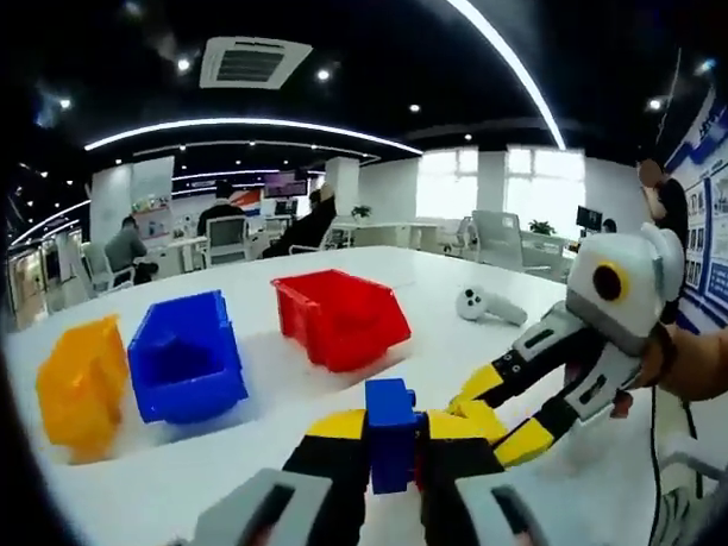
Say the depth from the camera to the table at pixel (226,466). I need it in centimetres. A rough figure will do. Around 13 centimeters.
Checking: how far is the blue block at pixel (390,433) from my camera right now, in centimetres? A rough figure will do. Around 9 centimeters.
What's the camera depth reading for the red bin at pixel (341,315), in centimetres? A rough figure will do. Around 39 centimeters.
